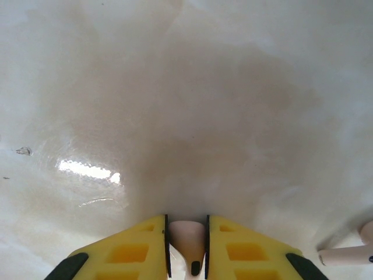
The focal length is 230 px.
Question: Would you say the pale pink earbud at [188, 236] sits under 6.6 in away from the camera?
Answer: Yes

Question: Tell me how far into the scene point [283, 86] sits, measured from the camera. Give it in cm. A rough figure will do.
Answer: 8 cm

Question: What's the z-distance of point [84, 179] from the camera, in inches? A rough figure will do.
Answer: 3 in

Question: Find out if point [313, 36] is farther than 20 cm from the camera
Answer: No

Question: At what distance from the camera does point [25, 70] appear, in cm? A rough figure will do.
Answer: 8 cm

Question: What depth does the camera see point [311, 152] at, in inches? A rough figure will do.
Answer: 3 in

